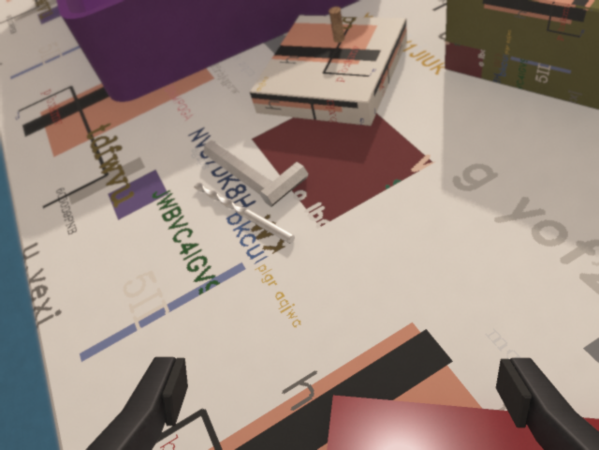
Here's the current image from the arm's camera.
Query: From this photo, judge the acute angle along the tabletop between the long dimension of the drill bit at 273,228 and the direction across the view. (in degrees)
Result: 40
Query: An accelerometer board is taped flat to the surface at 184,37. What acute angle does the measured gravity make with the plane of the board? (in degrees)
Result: 0
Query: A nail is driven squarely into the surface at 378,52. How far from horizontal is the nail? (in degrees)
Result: 90
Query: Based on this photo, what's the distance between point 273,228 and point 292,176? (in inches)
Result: 1.0
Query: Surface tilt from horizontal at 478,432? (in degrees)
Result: 0
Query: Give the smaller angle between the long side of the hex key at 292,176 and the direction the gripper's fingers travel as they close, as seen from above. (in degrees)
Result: 47
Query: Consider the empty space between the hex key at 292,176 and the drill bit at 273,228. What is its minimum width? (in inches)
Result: 0.3
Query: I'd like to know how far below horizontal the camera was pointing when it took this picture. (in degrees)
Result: 50
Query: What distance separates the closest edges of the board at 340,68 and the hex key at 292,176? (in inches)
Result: 1.1
